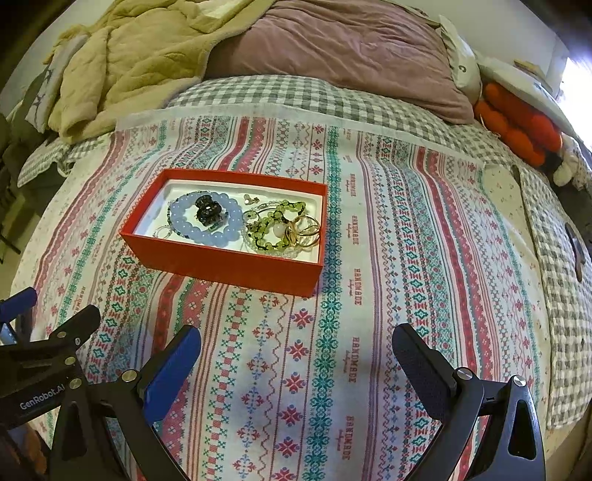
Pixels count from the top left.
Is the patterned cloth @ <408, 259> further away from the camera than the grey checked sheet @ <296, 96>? No.
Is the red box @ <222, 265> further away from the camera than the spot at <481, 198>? No.
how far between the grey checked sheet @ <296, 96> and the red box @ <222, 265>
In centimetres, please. Just about 36.1 centimetres.
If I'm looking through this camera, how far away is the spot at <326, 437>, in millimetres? Somewhere near 129 millimetres.
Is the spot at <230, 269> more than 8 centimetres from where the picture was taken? Yes.
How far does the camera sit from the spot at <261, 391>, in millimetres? Maybe 151 millimetres.
